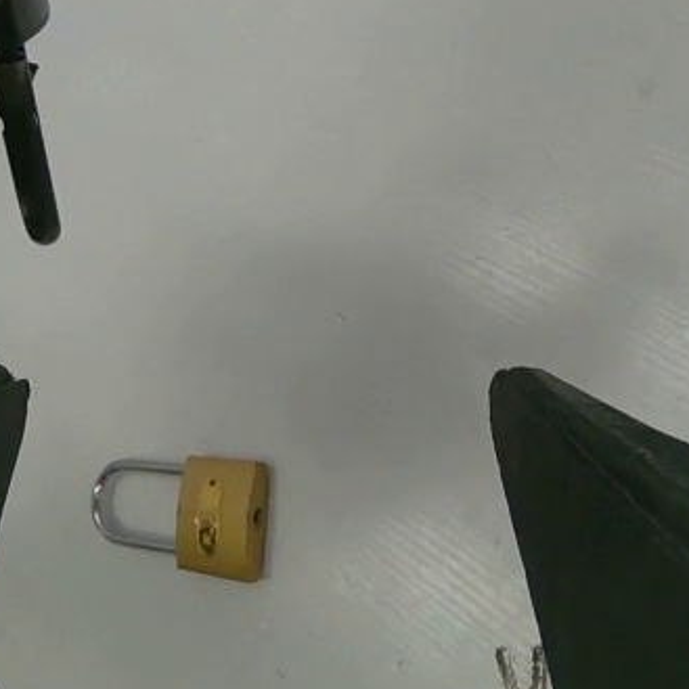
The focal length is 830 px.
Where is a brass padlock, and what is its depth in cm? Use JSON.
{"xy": [225, 491], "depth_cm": 40.2}
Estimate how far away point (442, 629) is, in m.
0.342
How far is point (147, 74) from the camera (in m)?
0.523
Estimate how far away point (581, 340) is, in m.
0.335
